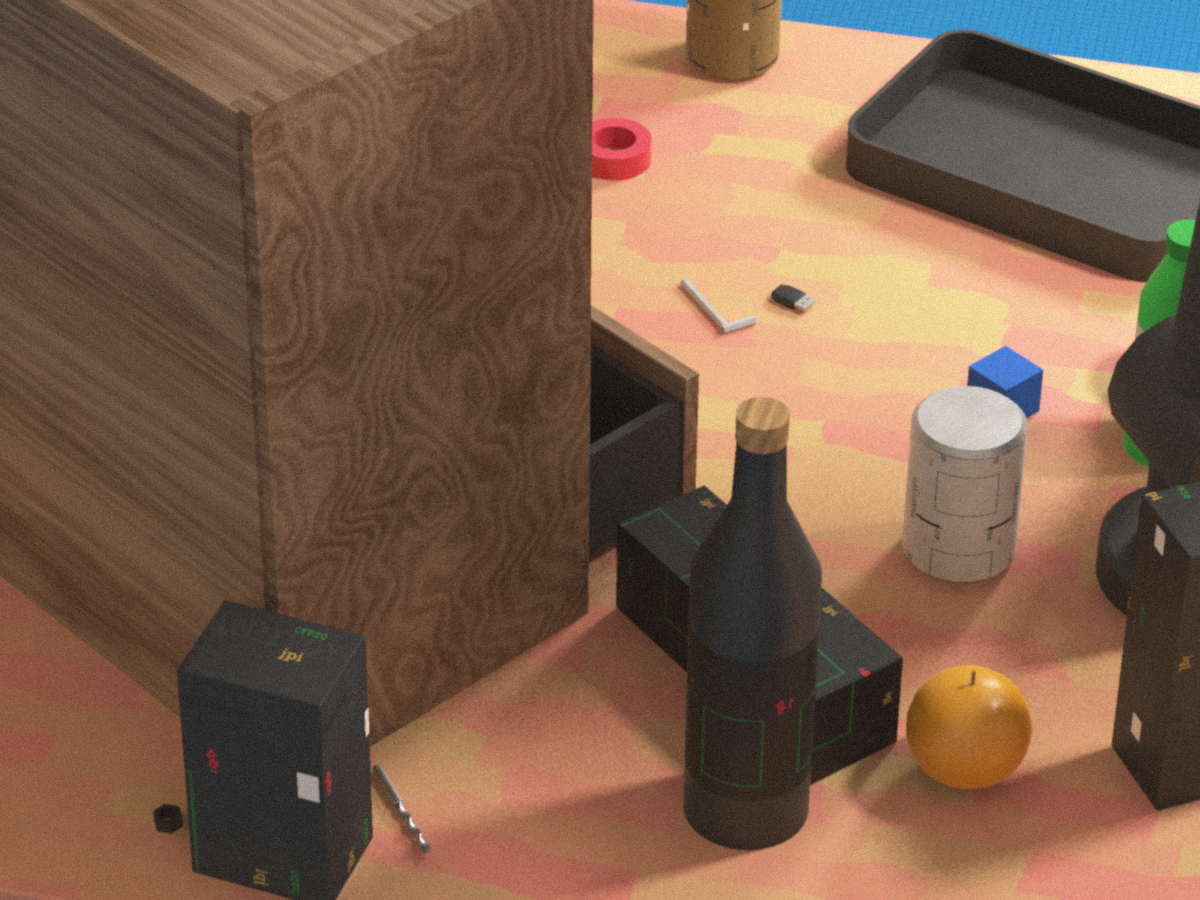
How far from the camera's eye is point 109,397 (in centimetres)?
232.4

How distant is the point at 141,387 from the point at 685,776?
0.398 meters

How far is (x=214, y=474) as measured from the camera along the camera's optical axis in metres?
2.269

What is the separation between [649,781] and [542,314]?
0.295 metres

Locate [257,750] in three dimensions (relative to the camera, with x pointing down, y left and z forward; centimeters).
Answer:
(17.1, 19.5, 224.8)

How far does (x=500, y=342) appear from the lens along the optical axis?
2.321 meters

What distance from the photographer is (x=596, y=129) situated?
291.7 centimetres

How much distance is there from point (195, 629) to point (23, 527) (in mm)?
176

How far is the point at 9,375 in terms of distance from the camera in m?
2.408

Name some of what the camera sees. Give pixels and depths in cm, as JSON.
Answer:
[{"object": "box", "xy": [276, 752], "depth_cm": 224.3}, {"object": "nut", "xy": [168, 813], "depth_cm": 236.6}]

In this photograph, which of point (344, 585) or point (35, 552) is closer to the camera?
point (344, 585)

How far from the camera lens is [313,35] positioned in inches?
84.21

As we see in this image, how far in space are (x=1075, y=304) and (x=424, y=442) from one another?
0.650m

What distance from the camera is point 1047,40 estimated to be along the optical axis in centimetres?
449.5

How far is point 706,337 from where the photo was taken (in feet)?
9.020

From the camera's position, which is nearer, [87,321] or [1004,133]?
[87,321]

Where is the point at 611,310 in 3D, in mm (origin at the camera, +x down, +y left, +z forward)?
(-98, -8, 2773)
